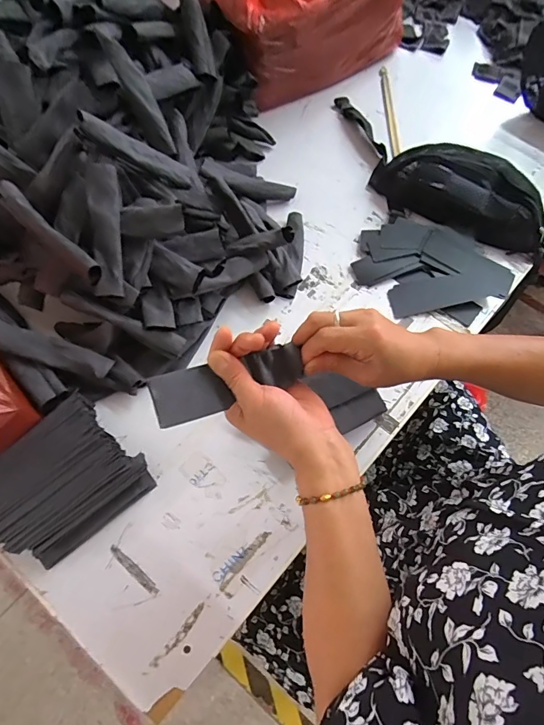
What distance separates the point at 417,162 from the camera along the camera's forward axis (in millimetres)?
673

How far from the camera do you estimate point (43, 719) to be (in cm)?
104.4

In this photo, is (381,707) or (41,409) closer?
(381,707)

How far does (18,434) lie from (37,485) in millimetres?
66

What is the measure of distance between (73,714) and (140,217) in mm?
1250

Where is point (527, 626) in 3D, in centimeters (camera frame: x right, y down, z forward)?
(14.0, 14.6, 18.5)

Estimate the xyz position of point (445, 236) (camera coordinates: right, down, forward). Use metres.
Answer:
(0.292, -0.197, 0.658)

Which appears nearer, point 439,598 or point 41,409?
point 439,598

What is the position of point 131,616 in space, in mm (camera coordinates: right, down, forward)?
(-157, 300, 463)

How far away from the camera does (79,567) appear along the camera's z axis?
1.623 ft

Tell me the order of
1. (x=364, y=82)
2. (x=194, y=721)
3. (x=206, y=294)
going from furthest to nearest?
(x=194, y=721)
(x=364, y=82)
(x=206, y=294)

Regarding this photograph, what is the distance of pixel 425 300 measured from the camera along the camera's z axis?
623 millimetres

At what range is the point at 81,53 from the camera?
2.204 feet

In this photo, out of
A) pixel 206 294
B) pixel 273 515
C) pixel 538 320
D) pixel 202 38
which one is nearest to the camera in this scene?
pixel 273 515

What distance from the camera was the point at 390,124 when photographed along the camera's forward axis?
0.829 m

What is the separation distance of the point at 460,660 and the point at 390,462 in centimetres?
48.0

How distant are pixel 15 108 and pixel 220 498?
1.786 feet

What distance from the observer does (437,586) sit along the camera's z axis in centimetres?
24.7

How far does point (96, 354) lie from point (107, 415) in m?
0.083

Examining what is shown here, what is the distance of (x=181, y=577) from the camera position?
1.561ft

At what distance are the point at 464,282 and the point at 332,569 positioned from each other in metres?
0.500

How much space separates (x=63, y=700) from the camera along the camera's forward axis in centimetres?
104.7

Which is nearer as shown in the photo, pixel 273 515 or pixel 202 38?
pixel 273 515
